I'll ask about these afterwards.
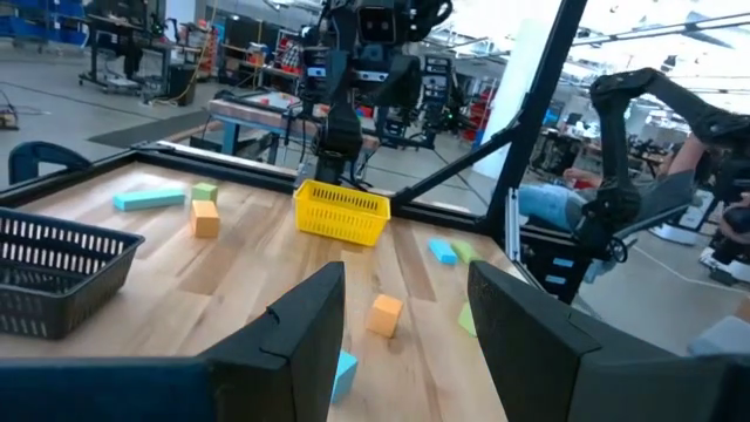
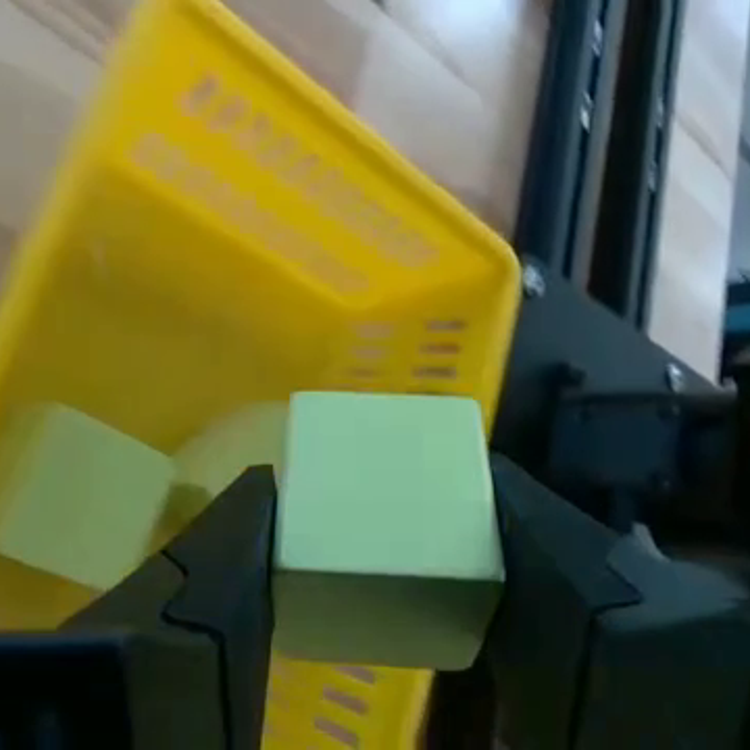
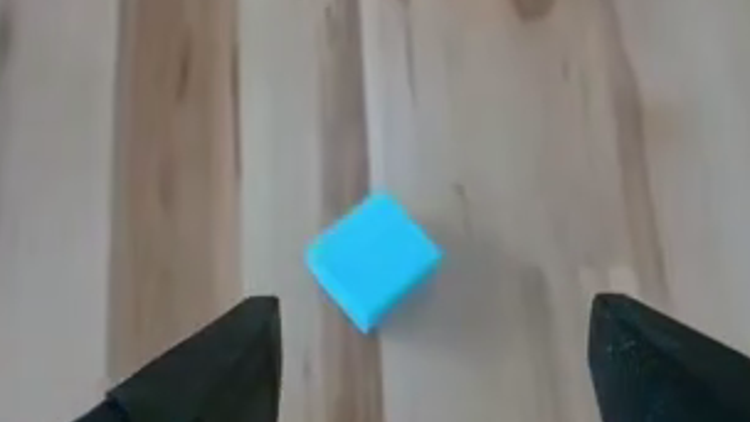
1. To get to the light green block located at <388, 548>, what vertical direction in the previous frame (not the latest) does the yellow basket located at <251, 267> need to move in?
down
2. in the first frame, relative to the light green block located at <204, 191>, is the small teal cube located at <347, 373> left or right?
right
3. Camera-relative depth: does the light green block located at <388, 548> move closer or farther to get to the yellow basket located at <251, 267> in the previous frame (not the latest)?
farther
